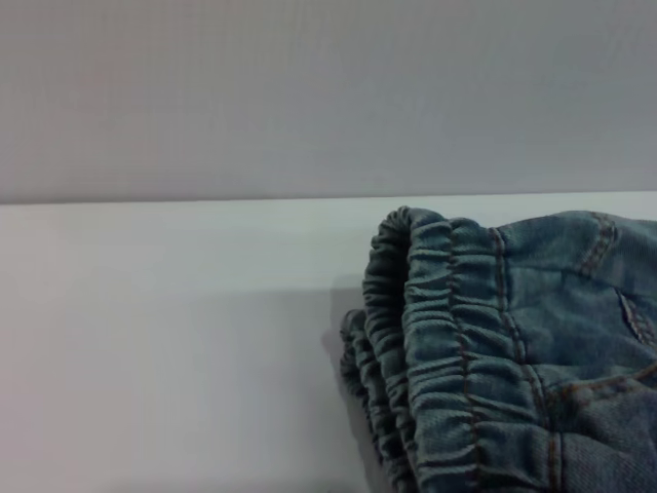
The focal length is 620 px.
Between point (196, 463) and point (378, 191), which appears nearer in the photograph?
point (196, 463)

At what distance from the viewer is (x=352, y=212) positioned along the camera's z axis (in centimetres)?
33.9

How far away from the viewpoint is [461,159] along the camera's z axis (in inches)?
13.64

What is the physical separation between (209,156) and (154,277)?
0.066 meters

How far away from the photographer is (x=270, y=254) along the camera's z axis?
30.7cm

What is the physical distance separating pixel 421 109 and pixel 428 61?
0.088 ft

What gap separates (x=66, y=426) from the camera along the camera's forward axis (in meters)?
0.229

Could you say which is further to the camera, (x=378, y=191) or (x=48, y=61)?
(x=378, y=191)

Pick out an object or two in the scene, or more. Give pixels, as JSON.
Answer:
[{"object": "gathered waistband", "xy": [440, 349]}]

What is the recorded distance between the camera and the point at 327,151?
0.319 metres

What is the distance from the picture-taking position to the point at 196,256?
297 millimetres

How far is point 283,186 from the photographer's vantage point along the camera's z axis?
0.332 m

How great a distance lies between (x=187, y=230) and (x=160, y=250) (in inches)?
0.73

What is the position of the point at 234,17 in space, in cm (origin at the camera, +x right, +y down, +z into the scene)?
(-3.6, -9.5, 25.6)

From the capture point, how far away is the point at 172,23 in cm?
25.2

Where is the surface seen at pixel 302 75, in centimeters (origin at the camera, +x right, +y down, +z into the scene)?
(-0.9, -7.9, 28.3)

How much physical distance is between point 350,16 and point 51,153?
5.79 inches
